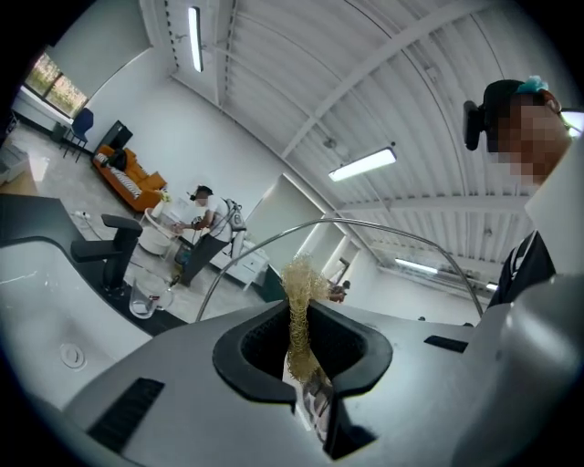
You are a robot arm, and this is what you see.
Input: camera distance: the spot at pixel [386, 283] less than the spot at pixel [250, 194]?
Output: no
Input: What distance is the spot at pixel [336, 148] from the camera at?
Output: 169 cm
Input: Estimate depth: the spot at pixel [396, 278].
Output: 397 cm
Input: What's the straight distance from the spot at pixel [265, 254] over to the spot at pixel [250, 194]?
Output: 132 cm
